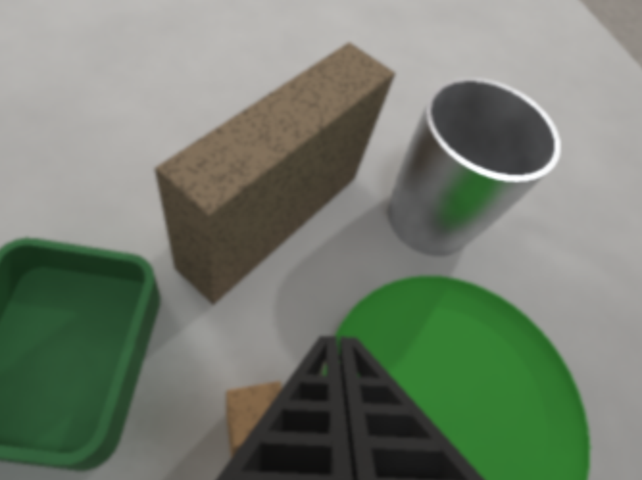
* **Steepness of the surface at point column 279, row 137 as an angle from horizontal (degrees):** 0 degrees
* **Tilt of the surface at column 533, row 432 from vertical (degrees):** 90 degrees
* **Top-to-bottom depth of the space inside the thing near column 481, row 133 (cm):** 9 cm
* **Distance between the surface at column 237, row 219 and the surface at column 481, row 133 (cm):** 18 cm
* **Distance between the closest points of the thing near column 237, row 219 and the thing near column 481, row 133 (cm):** 2 cm
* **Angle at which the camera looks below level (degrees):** 58 degrees
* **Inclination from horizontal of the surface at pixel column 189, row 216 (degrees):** 90 degrees
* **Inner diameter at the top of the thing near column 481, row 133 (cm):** 7 cm
